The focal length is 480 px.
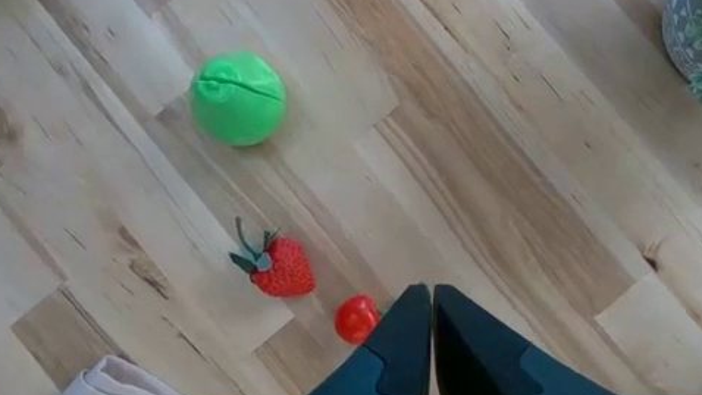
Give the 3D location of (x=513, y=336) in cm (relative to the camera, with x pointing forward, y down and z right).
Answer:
(7.4, 2.3, 2.6)

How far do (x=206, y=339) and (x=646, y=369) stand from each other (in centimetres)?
25.7

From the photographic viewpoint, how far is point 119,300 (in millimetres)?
284

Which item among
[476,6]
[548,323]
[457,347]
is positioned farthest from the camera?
[476,6]

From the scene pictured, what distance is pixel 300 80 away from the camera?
28.8cm

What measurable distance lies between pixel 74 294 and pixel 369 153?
0.191 m

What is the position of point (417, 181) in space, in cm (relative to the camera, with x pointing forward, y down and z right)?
(27.7, -0.9, 4.0)

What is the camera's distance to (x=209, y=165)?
0.943ft

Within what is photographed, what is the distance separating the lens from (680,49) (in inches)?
9.72

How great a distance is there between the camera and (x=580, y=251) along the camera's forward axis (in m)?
0.266

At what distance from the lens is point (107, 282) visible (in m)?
0.285

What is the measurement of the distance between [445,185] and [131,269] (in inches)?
7.47

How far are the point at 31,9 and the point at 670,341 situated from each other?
0.427m

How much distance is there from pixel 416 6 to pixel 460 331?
0.824ft

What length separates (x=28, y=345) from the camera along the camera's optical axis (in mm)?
285

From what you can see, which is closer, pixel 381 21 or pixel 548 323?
pixel 548 323

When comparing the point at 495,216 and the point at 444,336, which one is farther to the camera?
the point at 495,216

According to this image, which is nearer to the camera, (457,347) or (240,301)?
(457,347)

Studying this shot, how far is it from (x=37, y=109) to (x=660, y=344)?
392 millimetres

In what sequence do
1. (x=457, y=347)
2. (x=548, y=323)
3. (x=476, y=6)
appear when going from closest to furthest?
(x=457, y=347), (x=548, y=323), (x=476, y=6)

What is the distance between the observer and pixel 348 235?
0.277 metres

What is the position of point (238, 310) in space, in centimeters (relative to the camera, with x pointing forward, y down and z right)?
(27.8, 6.6, -6.4)

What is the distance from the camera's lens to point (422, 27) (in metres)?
0.286
